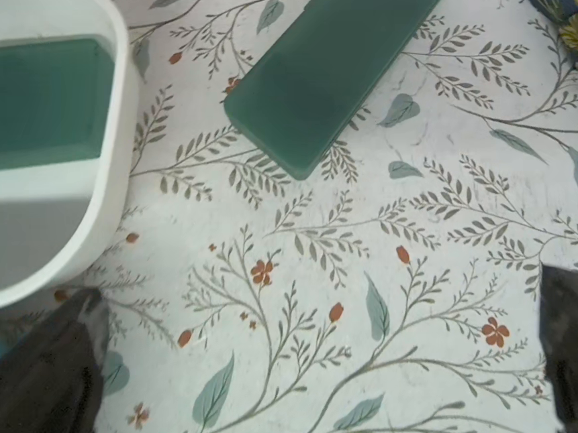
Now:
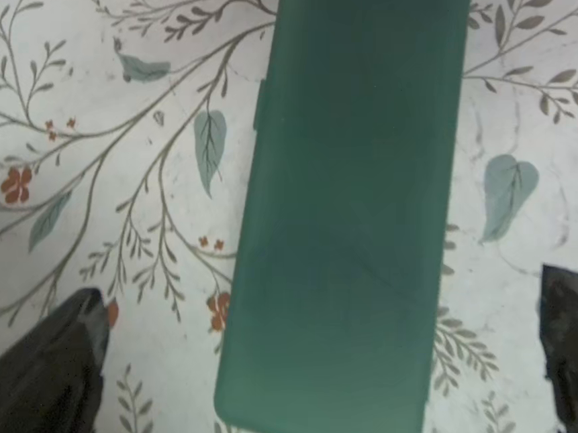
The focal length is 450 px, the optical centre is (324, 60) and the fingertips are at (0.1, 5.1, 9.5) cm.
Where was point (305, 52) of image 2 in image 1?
out of view
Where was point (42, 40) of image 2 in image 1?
out of view
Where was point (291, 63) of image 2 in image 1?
[328, 0]
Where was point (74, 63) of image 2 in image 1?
out of view
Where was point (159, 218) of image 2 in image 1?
[226, 30]
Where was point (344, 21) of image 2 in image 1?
out of view
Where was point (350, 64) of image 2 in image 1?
[359, 9]
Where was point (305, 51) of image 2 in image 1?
out of view
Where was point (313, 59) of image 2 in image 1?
out of view
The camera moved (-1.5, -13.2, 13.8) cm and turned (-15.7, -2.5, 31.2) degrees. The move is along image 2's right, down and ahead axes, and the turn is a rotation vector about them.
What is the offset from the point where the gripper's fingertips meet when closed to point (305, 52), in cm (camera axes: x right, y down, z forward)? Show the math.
Match in image 1: out of view, so can't triangulate
Estimated depth ≈ 16.5 cm
Right of the camera = (x − centre x) × depth / focal length = (305 − 324) × 16.5 / 450 = -0.7 cm
Down from the camera = (y − centre y) × depth / focal length = (52 − 60) × 16.5 / 450 = -0.3 cm
Offset = (right, down, depth) − fingertips = (-0.7, -0.3, 16.5) − (0.1, 5.1, 9.5) = (-0.8, -5.4, 7.0) cm
Between the fingers? no
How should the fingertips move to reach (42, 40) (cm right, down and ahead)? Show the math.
Match in image 1: out of view, so can't triangulate
Estimated depth ≈ 21.1 cm
Right of the camera = (x − centre x) × depth / focal length = (42 − 324) × 21.1 / 450 = -13.2 cm
Down from the camera = (y − centre y) × depth / focal length = (40 − 60) × 21.1 / 450 = -0.9 cm
Offset = (right, down, depth) − fingertips = (-13.2, -0.9, 21.1) − (0.1, 5.1, 9.5) = (-13.3, -6.0, 11.6) cm
Between the fingers? no
